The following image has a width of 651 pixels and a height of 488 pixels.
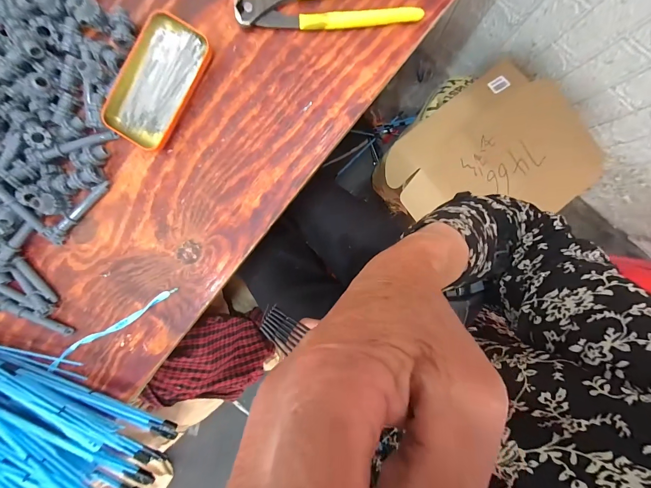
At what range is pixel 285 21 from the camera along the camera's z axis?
0.334 metres

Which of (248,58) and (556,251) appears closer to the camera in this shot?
(556,251)

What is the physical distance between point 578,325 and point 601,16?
2.271 feet

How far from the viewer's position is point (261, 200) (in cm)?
35.2

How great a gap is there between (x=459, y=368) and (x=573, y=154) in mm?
801

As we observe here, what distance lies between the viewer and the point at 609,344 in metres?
0.176

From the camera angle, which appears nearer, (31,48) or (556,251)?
(556,251)

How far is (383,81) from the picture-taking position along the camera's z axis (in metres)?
0.333

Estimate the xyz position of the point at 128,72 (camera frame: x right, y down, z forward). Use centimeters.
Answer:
(-22.9, -20.0, 33.7)

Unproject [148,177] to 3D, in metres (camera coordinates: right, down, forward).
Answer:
(-0.220, -0.083, 0.361)

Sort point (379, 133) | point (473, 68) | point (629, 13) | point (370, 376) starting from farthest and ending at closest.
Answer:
point (379, 133) → point (473, 68) → point (629, 13) → point (370, 376)

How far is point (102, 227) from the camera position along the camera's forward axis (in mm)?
369

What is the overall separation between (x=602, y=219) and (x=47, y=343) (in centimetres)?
159.7

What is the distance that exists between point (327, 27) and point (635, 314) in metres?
0.378

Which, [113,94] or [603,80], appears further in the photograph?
[603,80]

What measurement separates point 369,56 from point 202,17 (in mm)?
201

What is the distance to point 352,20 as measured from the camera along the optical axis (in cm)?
32.6

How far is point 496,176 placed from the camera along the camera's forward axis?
0.637 meters

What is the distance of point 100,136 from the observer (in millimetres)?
354

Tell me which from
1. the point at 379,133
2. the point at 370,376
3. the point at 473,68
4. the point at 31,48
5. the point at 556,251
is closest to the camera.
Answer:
the point at 370,376

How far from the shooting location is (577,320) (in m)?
0.193

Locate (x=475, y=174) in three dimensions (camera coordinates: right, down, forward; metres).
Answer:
(0.326, -0.151, 0.630)

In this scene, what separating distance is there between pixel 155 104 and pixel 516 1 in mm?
767
